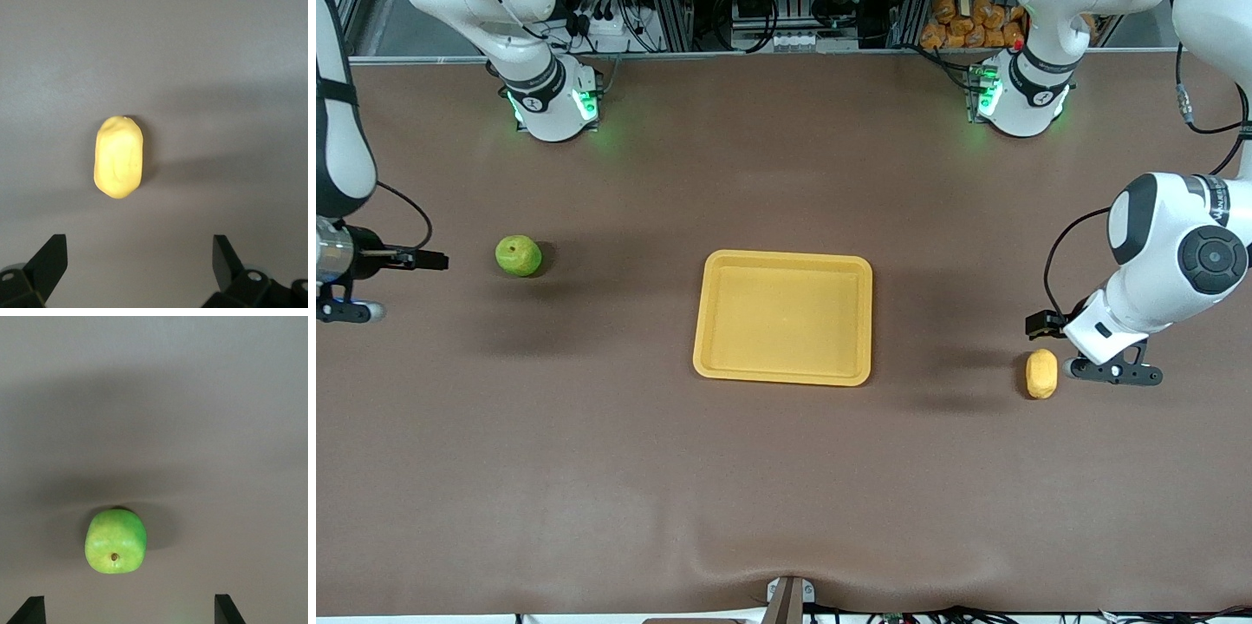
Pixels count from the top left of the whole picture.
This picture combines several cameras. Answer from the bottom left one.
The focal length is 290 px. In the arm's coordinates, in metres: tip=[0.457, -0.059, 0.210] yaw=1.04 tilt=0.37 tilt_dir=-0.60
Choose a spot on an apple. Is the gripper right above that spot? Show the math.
Apple: at (116, 541)
Going straight down, the gripper lands at: (142, 461)
Gap right in the image ≈ -0.031 m
Gap up in the image ≈ -0.077 m
Image right, in the arm's axes = (cos(yaw), sin(yaw)) = (cos(1.04), sin(1.04)) = (0.506, 0.862)
Image up, in the arm's axes = (-sin(yaw), cos(yaw)) = (-0.862, 0.506)
Move = gap right * image right + gap up * image up = -0.031 * (0.506, 0.862) + (-0.077) * (-0.862, 0.506) = (0.051, -0.066) m
New position = tip + move = (0.457, -0.059) + (0.051, -0.066) = (0.508, -0.125) m
Distance to move = sqrt(0.051^2 + (-0.066)^2) = 0.083 m
Lined up (within 0.02 m)? 0.083 >= 0.02, so no
